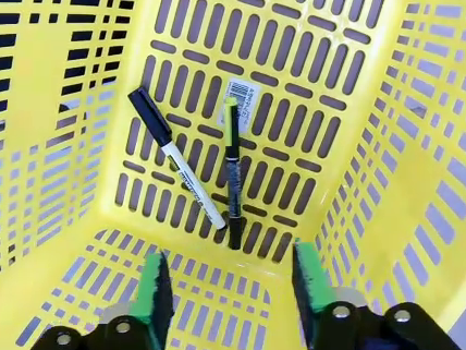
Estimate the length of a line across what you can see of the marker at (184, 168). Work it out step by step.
Physical size ~ 13.6 cm
Edge pixels: (135, 91), (222, 228)
Size in the image = sqrt((222 - 135)**2 + (228 - 91)**2) = 162 px
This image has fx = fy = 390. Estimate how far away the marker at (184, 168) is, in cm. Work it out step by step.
Depth = focal length * physical size / size in the image = 390 * 13.6 / 162 = 32.7 cm
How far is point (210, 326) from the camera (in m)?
0.280
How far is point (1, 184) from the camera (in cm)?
21.5
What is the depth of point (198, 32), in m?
0.293
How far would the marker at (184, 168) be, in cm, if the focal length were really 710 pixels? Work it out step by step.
Depth = focal length * physical size / size in the image = 710 * 13.6 / 162 = 59.6 cm
